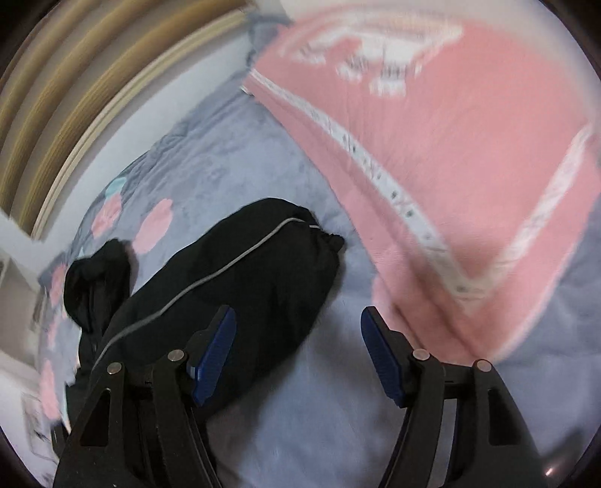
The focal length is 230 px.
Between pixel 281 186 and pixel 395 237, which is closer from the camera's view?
pixel 395 237

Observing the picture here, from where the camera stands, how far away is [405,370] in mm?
68

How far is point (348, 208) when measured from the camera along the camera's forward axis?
0.760 ft

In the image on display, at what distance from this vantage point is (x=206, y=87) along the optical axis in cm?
61.6

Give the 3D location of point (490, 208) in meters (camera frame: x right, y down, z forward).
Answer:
(0.133, -0.030, 0.121)

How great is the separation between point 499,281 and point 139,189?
79.9 cm

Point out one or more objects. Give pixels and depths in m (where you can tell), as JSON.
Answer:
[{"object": "grey-blue flowered bedspread", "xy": [233, 150], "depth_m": 0.417}, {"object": "wooden headboard", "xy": [75, 86]}]

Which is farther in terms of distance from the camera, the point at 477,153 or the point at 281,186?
the point at 281,186

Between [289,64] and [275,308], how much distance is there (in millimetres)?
385

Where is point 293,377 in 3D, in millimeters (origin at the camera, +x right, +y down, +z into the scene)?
(-6, 107, 177)

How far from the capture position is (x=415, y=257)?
16.4 centimetres

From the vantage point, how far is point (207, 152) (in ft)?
1.521

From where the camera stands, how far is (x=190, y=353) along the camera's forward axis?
2.91 inches

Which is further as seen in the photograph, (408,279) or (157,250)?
(157,250)

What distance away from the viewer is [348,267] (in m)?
0.209

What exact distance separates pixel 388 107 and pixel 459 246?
13.7 centimetres

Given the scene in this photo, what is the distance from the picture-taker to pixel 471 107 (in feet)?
0.405
